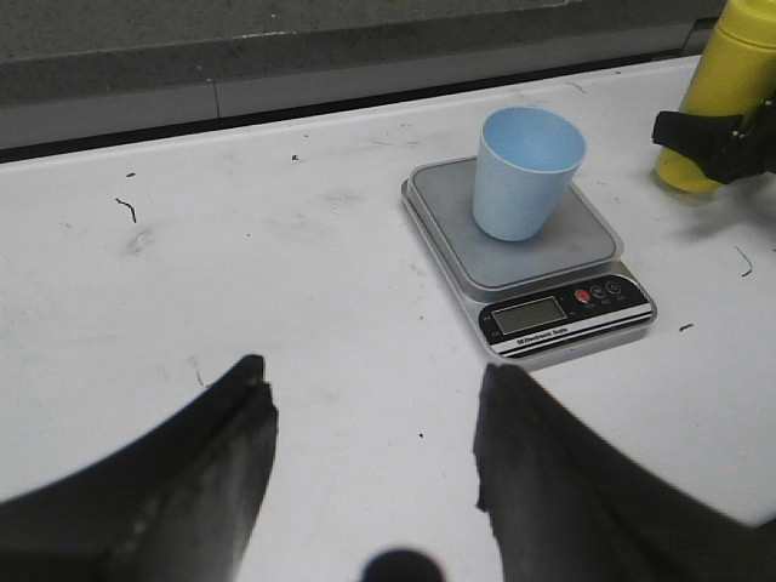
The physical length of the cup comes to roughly 10.2 centimetres.
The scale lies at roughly 46.2 centimetres from the camera.
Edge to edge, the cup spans 6.8 centimetres.
